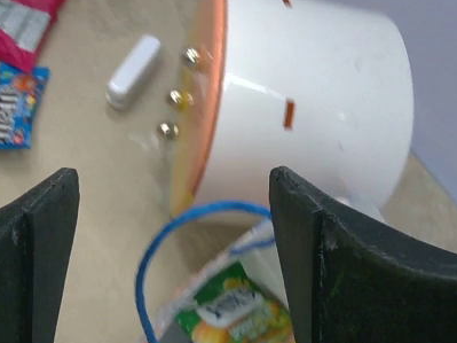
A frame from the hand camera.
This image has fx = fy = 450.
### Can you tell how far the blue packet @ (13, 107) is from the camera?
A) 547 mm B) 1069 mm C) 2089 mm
A) 547 mm

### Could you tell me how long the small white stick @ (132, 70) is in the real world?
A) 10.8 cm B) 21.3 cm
A) 10.8 cm

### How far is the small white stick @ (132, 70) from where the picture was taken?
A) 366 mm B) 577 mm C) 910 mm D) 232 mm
B) 577 mm

